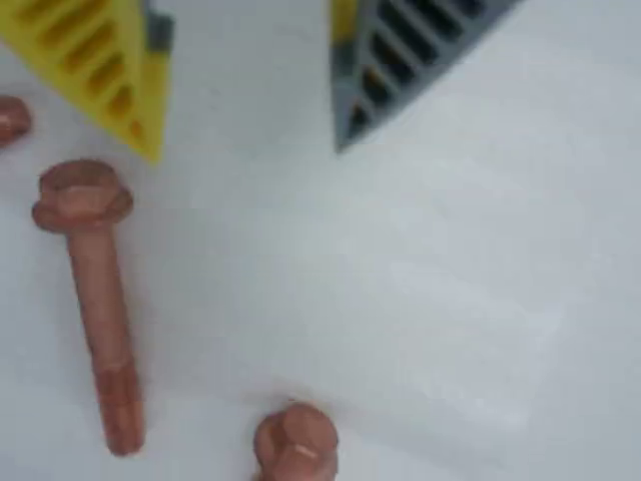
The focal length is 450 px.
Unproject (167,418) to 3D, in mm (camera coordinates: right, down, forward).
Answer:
(-56, 65, 166)

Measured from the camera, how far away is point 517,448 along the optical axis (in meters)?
0.161

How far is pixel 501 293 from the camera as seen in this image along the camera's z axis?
159 millimetres

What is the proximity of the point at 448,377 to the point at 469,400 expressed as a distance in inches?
0.44

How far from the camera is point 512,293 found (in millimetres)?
159

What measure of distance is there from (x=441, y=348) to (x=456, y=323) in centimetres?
1.0

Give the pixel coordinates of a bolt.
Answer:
[95, 302]

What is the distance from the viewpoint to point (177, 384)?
6.50 inches

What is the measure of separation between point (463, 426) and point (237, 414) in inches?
3.19

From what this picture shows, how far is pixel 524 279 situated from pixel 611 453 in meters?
0.071

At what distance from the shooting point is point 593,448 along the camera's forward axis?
162 millimetres

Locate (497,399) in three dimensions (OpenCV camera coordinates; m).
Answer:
(0.063, 0.057, 0.162)

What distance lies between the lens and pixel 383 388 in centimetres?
16.2

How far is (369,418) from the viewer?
16.3 centimetres

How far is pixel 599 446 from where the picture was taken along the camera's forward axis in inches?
6.36
